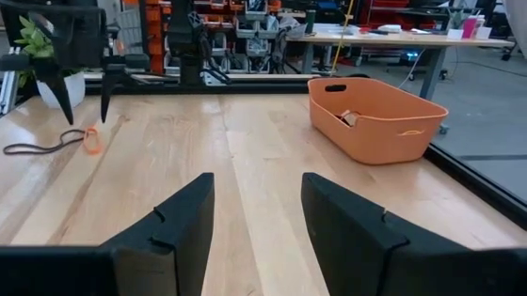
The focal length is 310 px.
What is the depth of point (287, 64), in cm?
252.3
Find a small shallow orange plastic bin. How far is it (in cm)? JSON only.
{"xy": [391, 132], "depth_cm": 40.9}
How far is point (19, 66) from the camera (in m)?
0.38
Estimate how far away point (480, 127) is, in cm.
270.5
